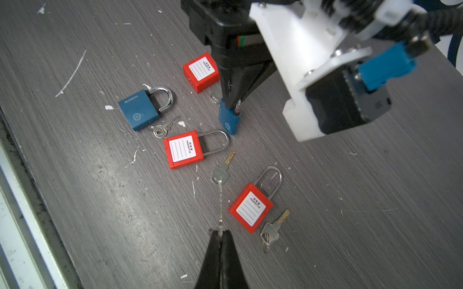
**Question:** After mirroring the image left-to-right, which would appear higher, the key at (219, 175) or the blue padlock at (137, 107)?
**Answer:** The blue padlock.

**Question:** Suppose the blue padlock at (137, 107) is centered in the frame; which way should the camera turn to center the red padlock at (251, 206) instead, left or right?
**Answer:** Right.

**Question:** Suppose the gripper picks items starting from the bottom of the frame and working up. Which of the blue padlock at (137, 107) or the key at (219, 175) does it pick first?
**Answer:** The key.

**Question:** If you subtract the horizontal image position of the blue padlock at (137, 107) from that of the key at (219, 175), measured from the left edge, is the result positive?
**Answer:** Yes.

